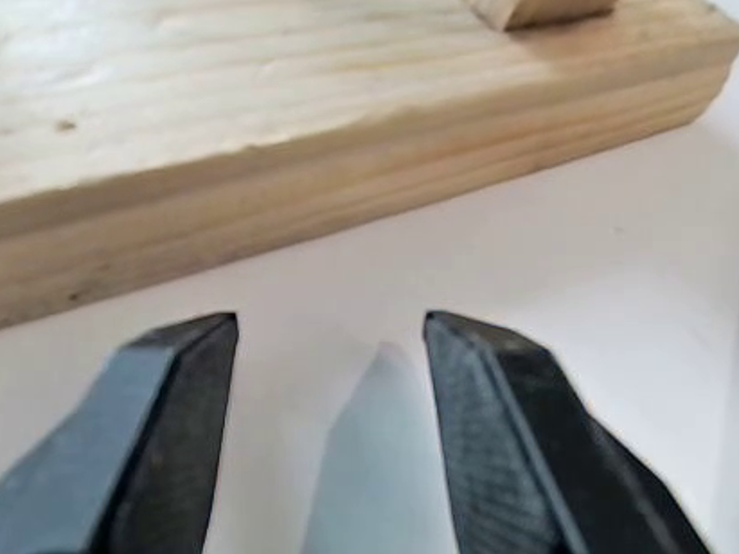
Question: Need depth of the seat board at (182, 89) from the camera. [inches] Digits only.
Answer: 4.0

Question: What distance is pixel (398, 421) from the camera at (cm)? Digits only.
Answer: 10.1

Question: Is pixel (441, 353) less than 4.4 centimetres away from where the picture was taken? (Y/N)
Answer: N

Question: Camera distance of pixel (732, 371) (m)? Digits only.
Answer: 0.125

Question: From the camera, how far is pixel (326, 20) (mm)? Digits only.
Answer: 126

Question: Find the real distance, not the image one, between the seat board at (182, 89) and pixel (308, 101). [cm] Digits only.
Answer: 2.4

